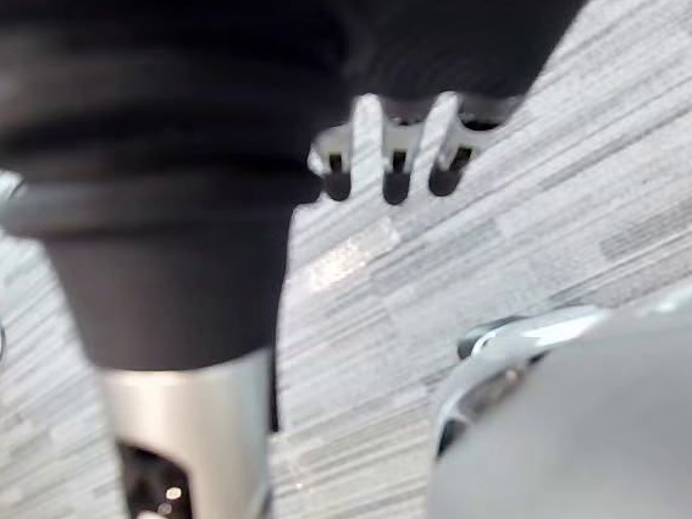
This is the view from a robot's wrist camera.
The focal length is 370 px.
Given pixel [315, 470] and pixel [546, 435], return the one farther from the camera.
Answer:
pixel [315, 470]
the depth at pixel [455, 87]? Measure in cm.
Answer:
7.9
In terms of depth, which comes first from the camera: pixel [514, 291] or pixel [11, 296]?
Answer:
pixel [514, 291]
